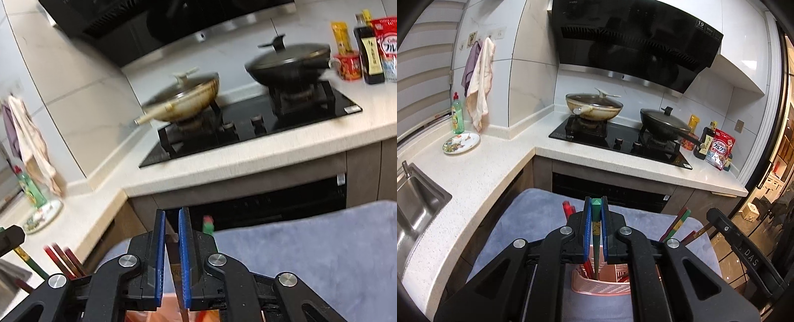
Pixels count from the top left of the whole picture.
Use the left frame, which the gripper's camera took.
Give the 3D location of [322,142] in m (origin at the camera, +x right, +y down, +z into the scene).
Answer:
(0.302, -0.045, 0.493)

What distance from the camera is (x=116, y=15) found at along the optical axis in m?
0.731

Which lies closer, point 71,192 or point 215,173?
point 215,173

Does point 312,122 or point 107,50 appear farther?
point 107,50

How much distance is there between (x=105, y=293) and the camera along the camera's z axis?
0.186ft

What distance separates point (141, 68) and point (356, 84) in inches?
39.27

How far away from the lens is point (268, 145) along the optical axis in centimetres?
57.8

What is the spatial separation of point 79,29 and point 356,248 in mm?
1061

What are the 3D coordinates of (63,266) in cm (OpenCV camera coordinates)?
(-14.8, 11.9, 20.1)

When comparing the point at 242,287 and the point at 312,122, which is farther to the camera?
the point at 312,122

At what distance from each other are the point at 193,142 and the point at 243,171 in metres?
0.257

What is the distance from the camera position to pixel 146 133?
1.148m

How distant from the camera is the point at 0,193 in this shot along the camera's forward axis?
734 millimetres

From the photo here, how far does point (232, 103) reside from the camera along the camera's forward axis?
101.8 centimetres

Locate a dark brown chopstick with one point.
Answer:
(174, 259)

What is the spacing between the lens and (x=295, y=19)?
808 mm

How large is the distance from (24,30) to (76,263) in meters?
0.810

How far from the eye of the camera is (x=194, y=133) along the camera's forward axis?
2.699 feet
